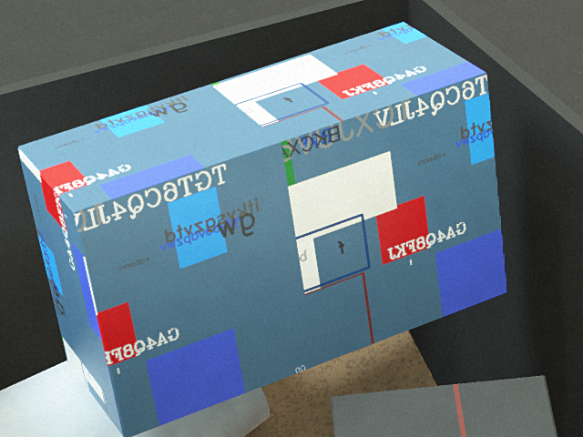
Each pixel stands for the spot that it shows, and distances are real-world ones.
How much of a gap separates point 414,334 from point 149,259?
1.007 feet

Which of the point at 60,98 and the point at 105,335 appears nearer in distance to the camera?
the point at 105,335

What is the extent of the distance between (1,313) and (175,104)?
0.572 ft

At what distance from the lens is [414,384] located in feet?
2.540

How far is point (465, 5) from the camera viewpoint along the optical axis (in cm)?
320.3

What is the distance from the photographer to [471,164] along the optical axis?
697 mm

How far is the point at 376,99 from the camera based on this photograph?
2.219 ft

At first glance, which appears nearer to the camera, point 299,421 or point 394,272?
point 394,272

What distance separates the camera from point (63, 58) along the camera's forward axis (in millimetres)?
3084

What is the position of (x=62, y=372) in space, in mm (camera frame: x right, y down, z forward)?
(-92, 62, 735)

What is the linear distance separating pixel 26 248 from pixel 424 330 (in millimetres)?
219

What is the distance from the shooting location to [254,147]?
0.656 meters

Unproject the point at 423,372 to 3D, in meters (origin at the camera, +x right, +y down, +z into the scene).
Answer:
(0.056, 0.066, 0.778)

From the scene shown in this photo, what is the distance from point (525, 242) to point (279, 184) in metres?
0.172

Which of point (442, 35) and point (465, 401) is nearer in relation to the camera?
point (465, 401)

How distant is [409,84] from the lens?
2.244 feet

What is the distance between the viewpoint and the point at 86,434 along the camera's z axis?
2.344 feet
